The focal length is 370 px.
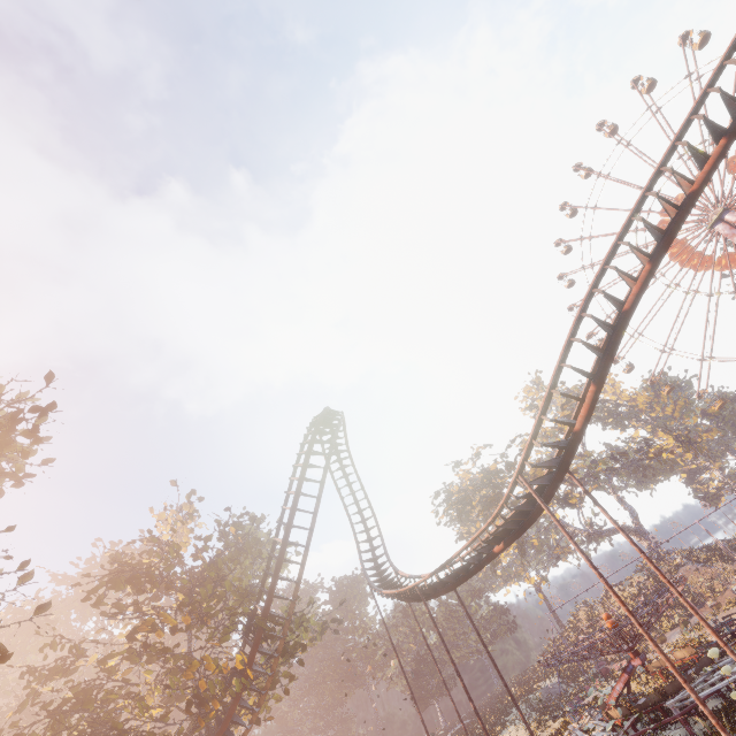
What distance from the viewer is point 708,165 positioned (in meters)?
12.2

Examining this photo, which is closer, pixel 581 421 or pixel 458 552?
pixel 581 421

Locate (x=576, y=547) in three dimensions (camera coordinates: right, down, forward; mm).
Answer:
(6882, 5934, 12133)

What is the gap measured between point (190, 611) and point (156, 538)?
448 cm

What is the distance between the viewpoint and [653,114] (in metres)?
45.6

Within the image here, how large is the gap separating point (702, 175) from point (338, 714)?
104327mm

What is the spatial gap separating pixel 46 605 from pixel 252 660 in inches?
499

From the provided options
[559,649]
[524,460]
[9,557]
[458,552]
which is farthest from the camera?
[559,649]

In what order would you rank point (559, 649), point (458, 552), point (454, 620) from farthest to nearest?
point (454, 620) → point (559, 649) → point (458, 552)

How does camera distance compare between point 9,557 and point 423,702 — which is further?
point 423,702

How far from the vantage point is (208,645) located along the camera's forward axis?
63.2m

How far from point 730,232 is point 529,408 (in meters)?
35.8

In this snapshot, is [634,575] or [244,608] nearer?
[244,608]

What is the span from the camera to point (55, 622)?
137ft

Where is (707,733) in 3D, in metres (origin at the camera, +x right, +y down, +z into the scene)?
(13.69, 14.70, 14.82)

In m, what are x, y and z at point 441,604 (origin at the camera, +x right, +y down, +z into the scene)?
(14.13, 45.72, 71.19)

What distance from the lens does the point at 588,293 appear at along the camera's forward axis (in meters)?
12.9

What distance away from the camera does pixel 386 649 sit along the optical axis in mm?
65000

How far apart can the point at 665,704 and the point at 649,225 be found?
65.5ft

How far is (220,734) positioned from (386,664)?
188 ft

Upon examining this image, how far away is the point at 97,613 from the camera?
55281mm

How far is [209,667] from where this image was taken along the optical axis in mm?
18062

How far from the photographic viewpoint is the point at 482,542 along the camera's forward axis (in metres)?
17.1
